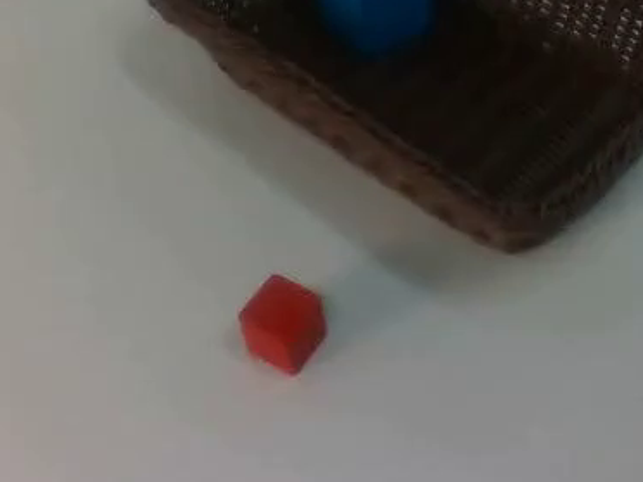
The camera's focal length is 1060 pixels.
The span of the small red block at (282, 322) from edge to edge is 4 cm.
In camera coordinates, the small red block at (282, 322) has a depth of 48 cm.
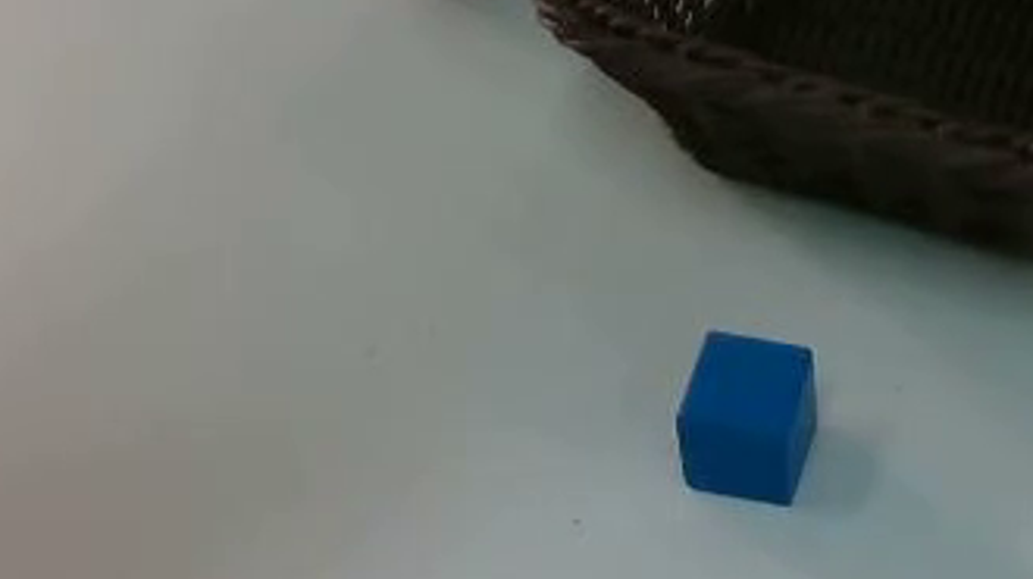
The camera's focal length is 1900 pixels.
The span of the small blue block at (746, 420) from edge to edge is 3 cm.
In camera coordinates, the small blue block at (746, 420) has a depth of 46 cm.
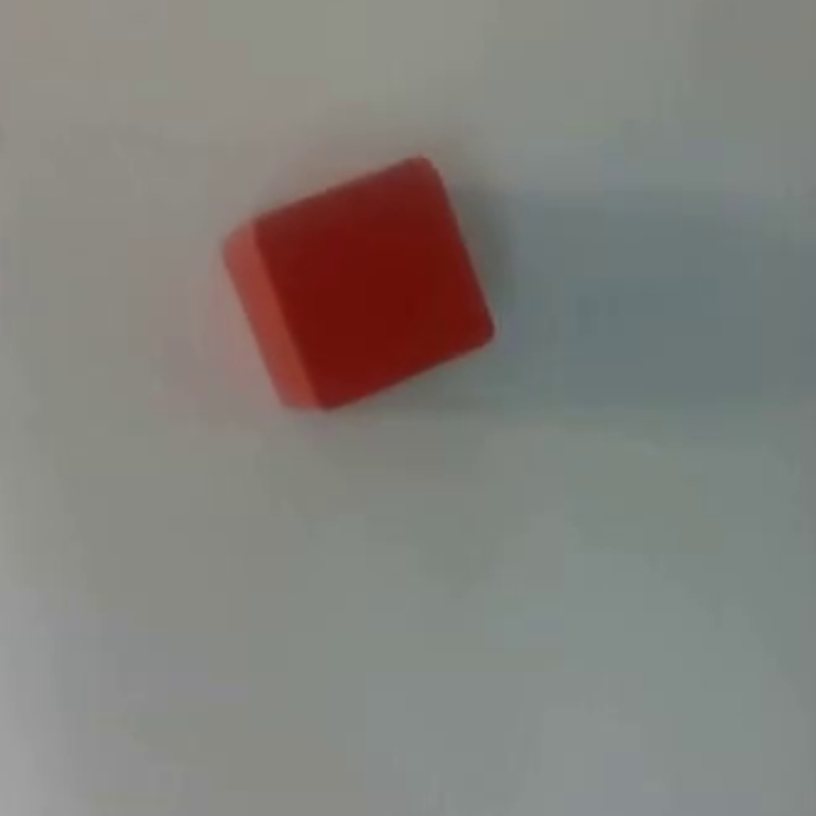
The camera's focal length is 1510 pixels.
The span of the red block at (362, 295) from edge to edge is 4 cm.
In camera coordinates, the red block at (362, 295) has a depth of 22 cm.
